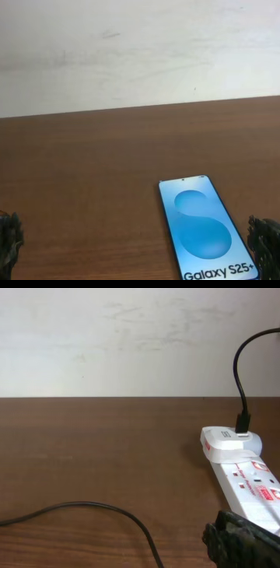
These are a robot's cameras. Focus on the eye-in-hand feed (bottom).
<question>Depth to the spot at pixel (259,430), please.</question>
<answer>Roughly 51 cm.</answer>
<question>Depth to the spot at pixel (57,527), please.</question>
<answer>Roughly 28 cm.</answer>
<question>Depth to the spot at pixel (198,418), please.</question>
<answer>Roughly 55 cm.</answer>
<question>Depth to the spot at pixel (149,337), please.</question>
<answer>Roughly 56 cm.</answer>
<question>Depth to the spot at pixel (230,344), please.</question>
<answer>Roughly 59 cm.</answer>
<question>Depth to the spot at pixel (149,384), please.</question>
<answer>Roughly 62 cm.</answer>
